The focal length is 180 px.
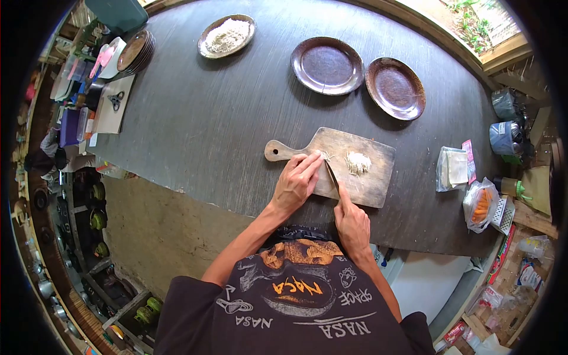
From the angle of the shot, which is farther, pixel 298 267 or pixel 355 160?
pixel 355 160

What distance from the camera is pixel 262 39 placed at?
0.398 metres

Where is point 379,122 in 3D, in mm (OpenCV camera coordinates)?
(239, -160, 407)

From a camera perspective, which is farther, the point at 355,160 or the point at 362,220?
the point at 355,160

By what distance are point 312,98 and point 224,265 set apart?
442 millimetres

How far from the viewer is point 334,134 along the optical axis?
0.405 metres

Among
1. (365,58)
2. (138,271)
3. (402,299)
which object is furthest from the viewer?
(138,271)

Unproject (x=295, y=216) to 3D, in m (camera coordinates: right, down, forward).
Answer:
(0.023, 0.079, 0.447)

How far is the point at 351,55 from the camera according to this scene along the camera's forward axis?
1.216ft

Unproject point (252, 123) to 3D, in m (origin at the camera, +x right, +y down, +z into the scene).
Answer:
(-0.086, -0.153, 0.429)

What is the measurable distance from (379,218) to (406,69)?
1.451 ft

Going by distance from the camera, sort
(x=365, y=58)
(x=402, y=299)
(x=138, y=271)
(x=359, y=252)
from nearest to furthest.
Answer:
(x=359, y=252) → (x=365, y=58) → (x=402, y=299) → (x=138, y=271)

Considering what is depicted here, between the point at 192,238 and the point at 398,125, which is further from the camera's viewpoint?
the point at 192,238

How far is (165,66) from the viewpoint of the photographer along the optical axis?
42.4 centimetres

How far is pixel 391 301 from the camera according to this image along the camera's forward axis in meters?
0.307

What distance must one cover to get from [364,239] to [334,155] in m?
0.204

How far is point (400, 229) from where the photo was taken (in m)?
0.439

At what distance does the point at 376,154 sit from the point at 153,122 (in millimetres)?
669

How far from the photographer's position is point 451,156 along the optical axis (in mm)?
370

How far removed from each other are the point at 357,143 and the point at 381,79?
0.672 ft

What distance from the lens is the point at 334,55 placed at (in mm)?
384

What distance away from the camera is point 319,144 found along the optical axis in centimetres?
41.1

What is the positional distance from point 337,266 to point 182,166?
1.516 ft
